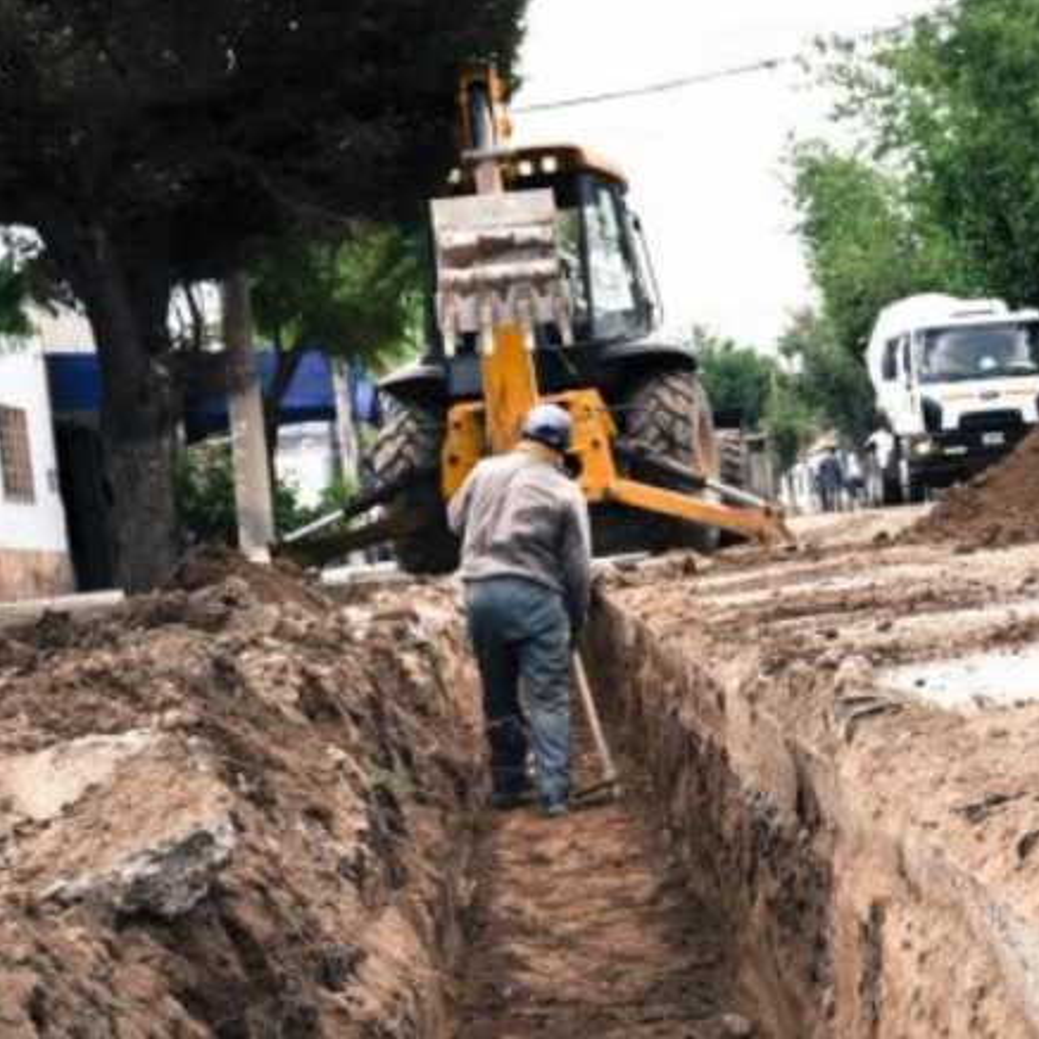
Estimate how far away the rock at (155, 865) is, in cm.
434.8
